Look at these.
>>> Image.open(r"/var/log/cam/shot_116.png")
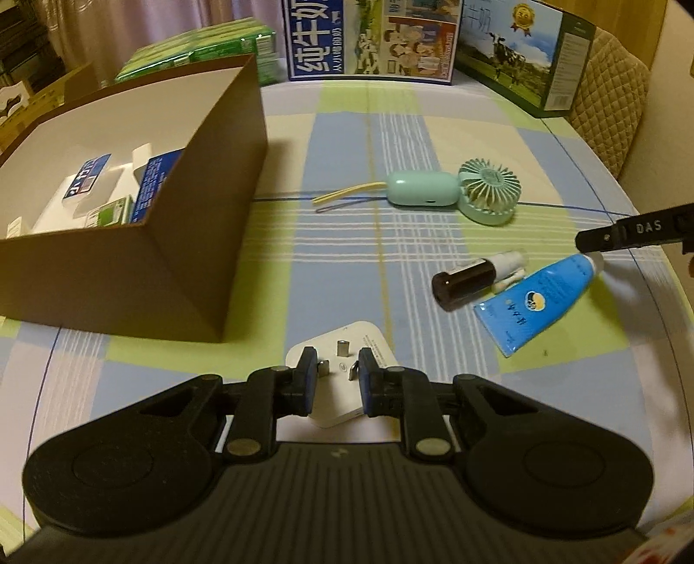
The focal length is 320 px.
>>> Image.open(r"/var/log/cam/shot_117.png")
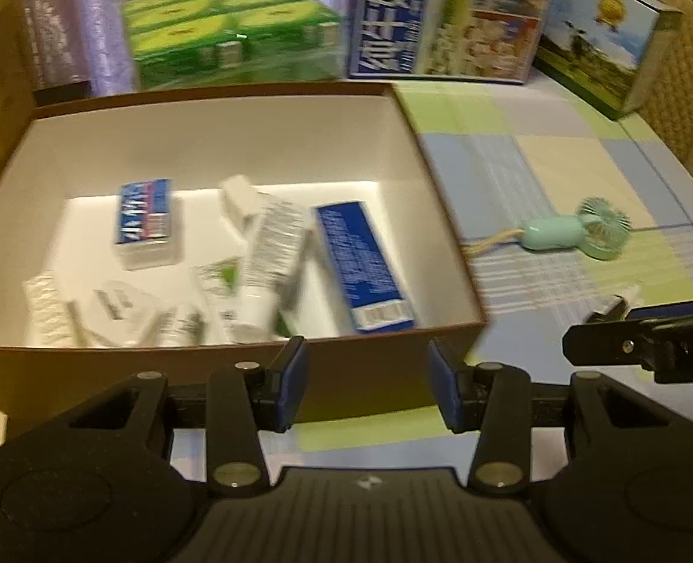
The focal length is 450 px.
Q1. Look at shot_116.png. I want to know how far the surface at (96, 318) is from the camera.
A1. 0.190 m

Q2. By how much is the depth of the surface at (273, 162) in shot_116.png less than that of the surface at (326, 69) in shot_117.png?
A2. 0.215 m

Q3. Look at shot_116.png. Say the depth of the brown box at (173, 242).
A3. 0.144 m

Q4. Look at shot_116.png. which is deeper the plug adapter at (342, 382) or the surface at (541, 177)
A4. the surface at (541, 177)

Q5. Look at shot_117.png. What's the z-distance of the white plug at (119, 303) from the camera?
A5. 0.316 m

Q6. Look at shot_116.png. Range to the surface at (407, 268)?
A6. 0.253 m

